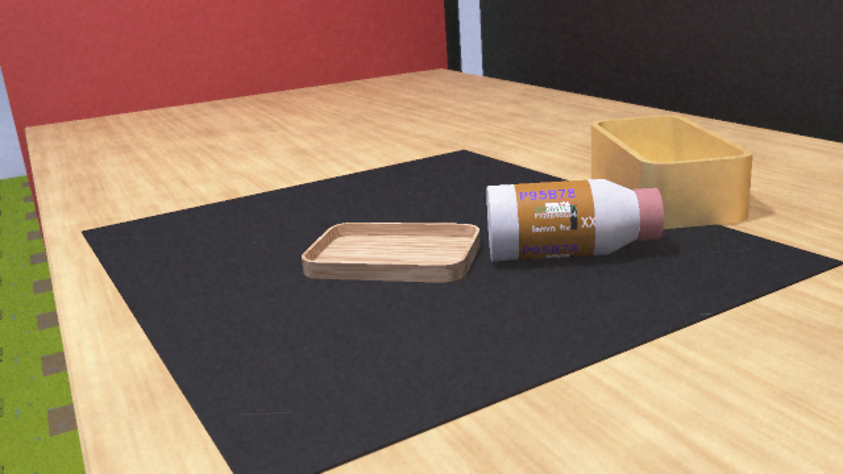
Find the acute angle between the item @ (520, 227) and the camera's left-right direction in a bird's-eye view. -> About 1 degree
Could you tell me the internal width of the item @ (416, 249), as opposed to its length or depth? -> About 3 in
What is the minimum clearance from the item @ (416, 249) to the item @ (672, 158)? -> About 4 in
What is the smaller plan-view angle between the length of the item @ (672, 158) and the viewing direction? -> About 2 degrees
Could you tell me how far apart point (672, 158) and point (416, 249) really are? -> About 10 in
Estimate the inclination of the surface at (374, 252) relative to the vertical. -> About 90 degrees
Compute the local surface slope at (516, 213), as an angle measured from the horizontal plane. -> About 59 degrees
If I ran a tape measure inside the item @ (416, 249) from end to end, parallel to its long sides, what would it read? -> About 4 in
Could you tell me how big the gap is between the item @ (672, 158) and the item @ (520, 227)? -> About 1 in
